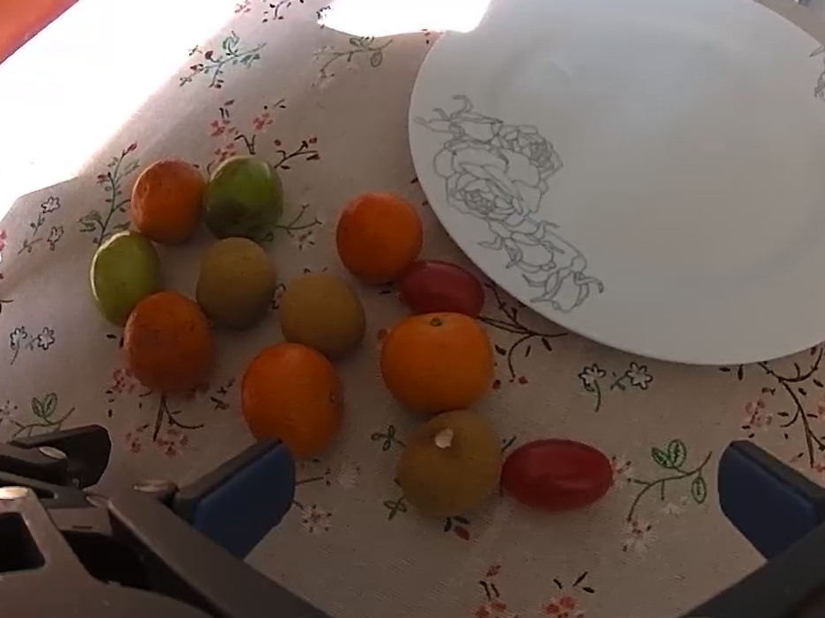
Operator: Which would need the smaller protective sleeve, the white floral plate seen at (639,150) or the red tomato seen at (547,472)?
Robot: the red tomato
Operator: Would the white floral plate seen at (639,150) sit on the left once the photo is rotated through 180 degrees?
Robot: yes
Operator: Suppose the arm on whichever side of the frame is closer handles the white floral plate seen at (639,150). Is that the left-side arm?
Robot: no
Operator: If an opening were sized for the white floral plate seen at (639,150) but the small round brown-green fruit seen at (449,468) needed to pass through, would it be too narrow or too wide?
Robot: too wide
